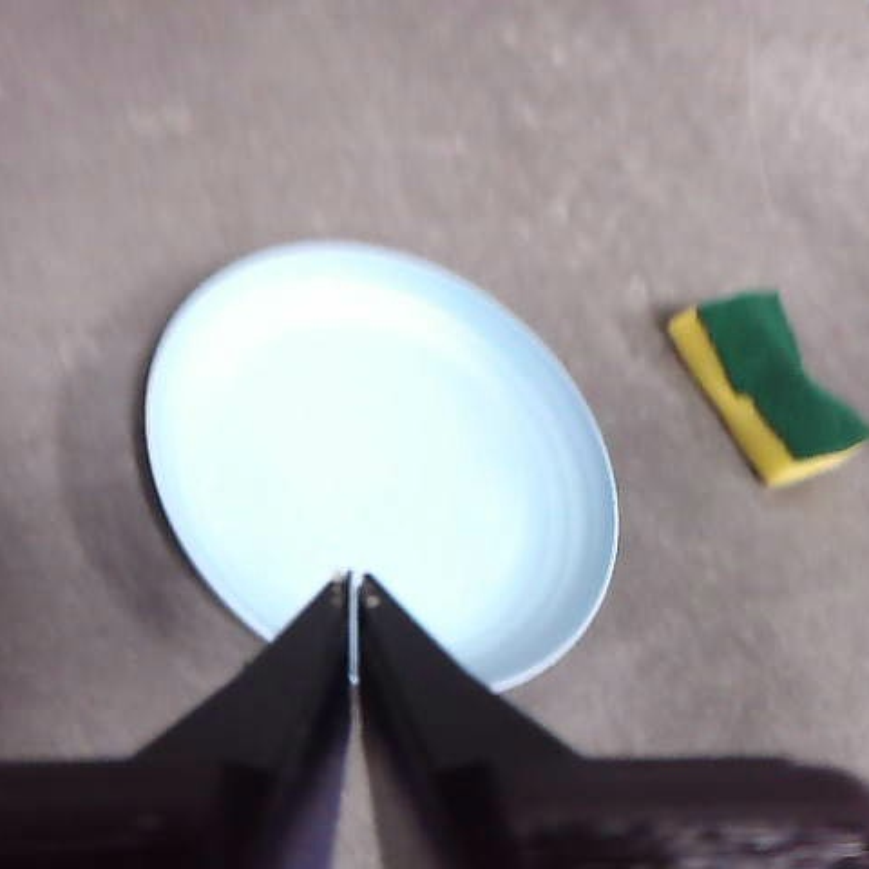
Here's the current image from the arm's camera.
<question>The sponge sits on which side of the fingers, left or right?</question>
<answer>Confirmed: right.</answer>
<question>pointing line of jaws within 21 millimeters of the plate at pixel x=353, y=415
True or false?</question>
<answer>false</answer>
<question>How far forward of the tool tip is the sponge, along the tool axis? No need to be exact.</question>
<answer>Approx. 275 millimeters.</answer>
<question>Is the plate still farther away than 90 millimeters along the line the tool tip is pointing? True or false?</question>
<answer>true</answer>
